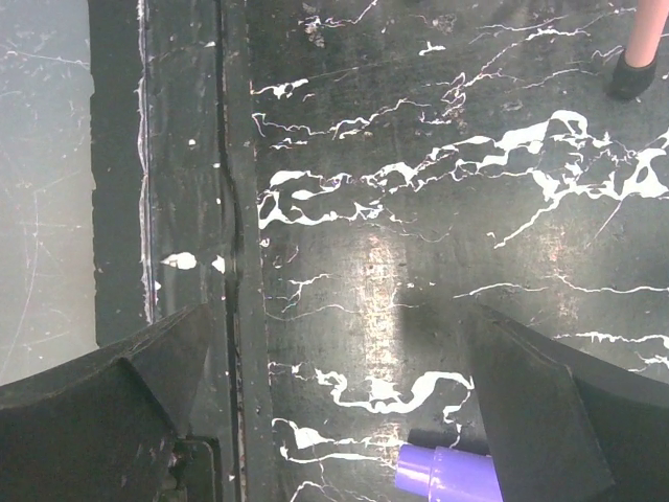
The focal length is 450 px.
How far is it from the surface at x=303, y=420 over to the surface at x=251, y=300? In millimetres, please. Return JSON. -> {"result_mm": 90}
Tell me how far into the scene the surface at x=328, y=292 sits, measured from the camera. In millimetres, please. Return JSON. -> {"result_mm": 304}
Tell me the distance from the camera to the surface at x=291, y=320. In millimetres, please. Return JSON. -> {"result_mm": 312}
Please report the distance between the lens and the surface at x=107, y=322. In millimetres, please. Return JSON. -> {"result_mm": 360}
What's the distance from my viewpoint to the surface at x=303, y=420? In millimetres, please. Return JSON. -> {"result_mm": 304}
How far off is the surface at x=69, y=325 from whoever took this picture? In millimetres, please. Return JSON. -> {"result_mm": 372}
